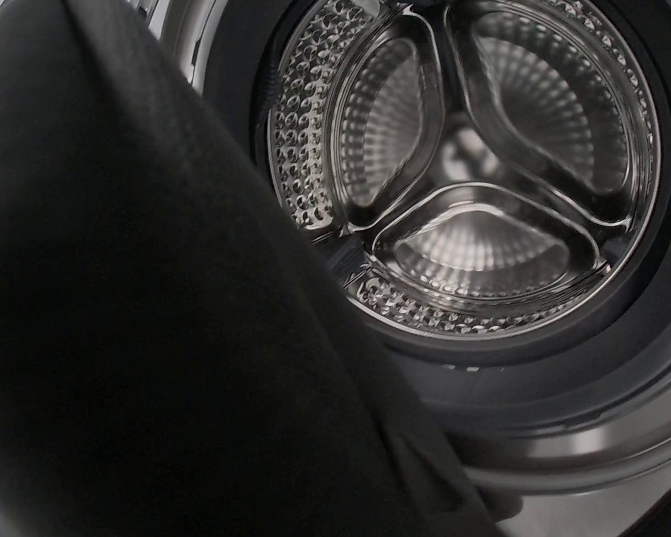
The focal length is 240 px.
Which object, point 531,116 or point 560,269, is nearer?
point 531,116

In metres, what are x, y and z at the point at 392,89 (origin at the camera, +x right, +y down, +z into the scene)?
(0.088, -0.297, 0.340)

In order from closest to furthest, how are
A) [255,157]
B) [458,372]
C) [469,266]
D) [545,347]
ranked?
[545,347] < [458,372] < [255,157] < [469,266]

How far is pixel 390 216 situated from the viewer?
16.60 inches

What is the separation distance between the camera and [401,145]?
36.0cm

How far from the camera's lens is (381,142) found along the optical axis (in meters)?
0.388

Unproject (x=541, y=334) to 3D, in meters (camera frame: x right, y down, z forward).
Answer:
(0.145, 0.042, 0.129)

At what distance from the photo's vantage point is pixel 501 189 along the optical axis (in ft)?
0.938

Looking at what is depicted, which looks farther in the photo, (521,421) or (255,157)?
(255,157)

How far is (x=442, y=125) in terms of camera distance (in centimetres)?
29.8

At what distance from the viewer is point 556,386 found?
0.084 m

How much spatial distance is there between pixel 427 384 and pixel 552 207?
0.305 metres

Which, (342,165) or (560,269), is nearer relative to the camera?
(560,269)

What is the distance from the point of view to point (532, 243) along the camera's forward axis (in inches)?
11.59

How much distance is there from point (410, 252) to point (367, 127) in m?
0.239

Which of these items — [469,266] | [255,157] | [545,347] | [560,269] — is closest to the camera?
[545,347]

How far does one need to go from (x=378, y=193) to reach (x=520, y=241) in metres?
0.250

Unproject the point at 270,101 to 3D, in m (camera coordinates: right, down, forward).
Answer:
(-0.058, -0.151, 0.191)

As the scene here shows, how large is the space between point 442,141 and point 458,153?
1.10 inches

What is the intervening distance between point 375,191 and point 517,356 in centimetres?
35.7

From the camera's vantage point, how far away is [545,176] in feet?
0.797

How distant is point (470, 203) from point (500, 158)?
8.0 cm

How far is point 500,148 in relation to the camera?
264mm
